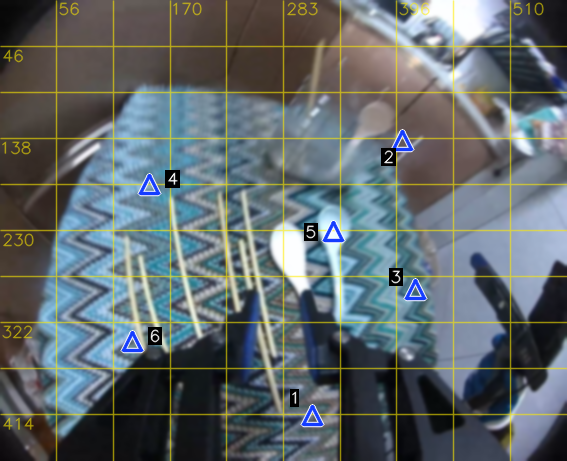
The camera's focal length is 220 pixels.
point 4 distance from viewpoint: 22.2 cm.
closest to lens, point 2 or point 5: Point 5.
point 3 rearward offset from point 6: 17.6 cm.
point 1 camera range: 18.4 cm.
